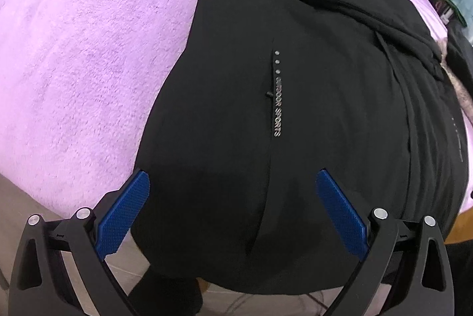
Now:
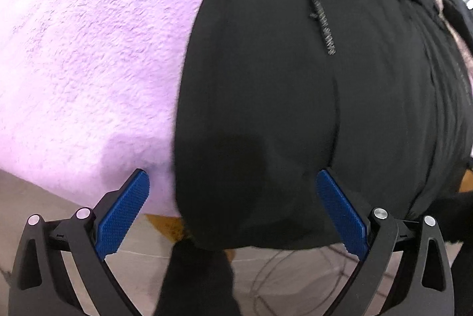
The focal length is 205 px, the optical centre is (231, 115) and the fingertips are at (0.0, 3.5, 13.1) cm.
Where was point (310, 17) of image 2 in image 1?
[266, 95]
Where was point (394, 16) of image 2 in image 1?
[374, 83]
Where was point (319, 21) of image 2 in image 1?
[274, 100]
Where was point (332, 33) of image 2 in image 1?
[282, 114]
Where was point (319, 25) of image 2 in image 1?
[272, 104]
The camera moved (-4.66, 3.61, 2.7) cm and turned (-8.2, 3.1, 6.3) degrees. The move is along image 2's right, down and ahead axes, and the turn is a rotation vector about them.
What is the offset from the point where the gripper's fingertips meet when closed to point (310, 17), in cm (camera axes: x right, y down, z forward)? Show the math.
Same point in image 1: (266, 95)
Lens distortion: too large to triangulate
Depth ≈ 14.1 cm
Right of the camera ≈ 6.3 cm
Down from the camera ≈ -7.8 cm
From the fingertips = (right, down, depth) - fingertips = (6.3, -7.8, 14.1) - (0.0, 3.5, 13.1) = (6.3, -11.3, 1.0) cm
Between the fingers? no
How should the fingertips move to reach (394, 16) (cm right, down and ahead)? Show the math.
Same point in image 1: (374, 83)
Lens distortion: too large to triangulate
Depth ≈ 16.3 cm
Right of the camera ≈ 19.4 cm
Down from the camera ≈ -11.8 cm
From the fingertips = (right, down, depth) - fingertips = (19.4, -11.8, 16.3) - (0.0, 3.5, 13.1) = (19.4, -15.3, 3.2) cm
Between the fingers? no
